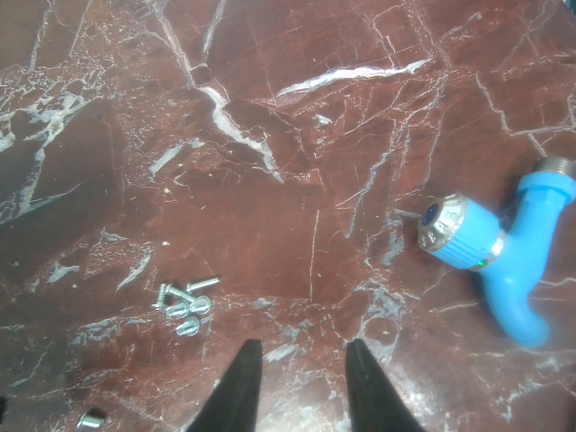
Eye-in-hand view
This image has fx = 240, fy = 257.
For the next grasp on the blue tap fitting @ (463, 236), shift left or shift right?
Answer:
Confirmed: right.
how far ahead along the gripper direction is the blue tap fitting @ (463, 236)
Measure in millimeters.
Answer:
Roughly 53 mm ahead of the tips.
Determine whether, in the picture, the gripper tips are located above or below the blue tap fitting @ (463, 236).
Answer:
In the picture, the gripper tips are below the blue tap fitting @ (463, 236).
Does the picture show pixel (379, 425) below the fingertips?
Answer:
Yes.
